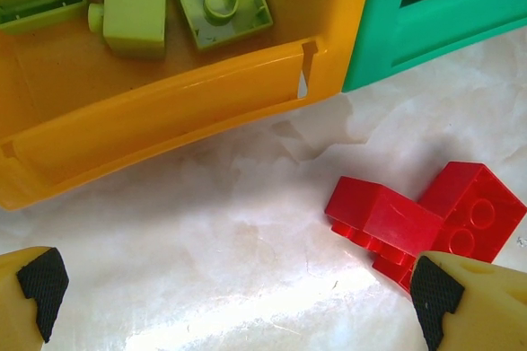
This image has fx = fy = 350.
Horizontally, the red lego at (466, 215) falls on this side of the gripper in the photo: right
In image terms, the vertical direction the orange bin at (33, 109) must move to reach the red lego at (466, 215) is down.
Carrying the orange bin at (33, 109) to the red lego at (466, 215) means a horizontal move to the right in the frame.
